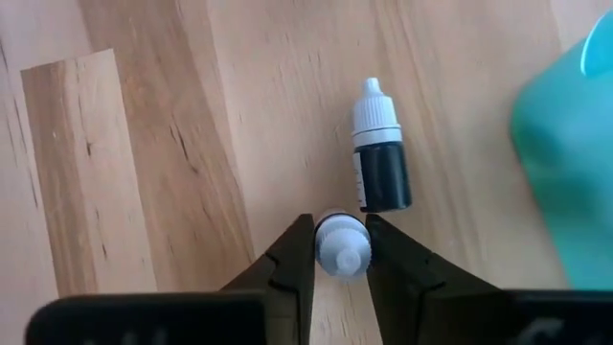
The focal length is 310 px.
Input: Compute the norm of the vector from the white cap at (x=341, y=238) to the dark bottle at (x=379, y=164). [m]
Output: about 0.032 metres
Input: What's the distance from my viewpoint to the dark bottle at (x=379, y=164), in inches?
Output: about 4.1 inches
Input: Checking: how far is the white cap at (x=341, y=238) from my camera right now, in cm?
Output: about 8.4 centimetres
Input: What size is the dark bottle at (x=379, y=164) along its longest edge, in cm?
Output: about 4.9 centimetres
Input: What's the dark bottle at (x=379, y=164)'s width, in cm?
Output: about 1.6 centimetres
